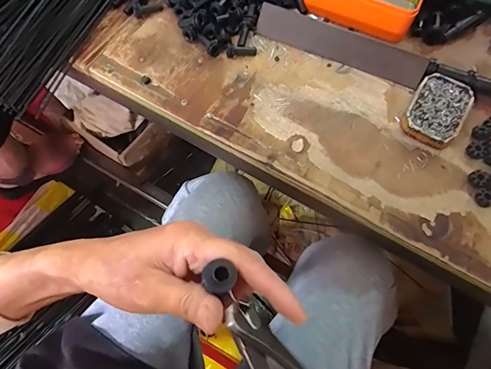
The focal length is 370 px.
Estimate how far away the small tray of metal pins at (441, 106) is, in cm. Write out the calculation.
Edge pixels: (455, 79), (422, 143)
True span ≈ 8.6 cm
Span in the image = √((455 - 422)² + (143 - 79)²) = 72 px
Depth = focal length × true span / span in the image = 370 × 8.6 / 72 = 44.2 cm
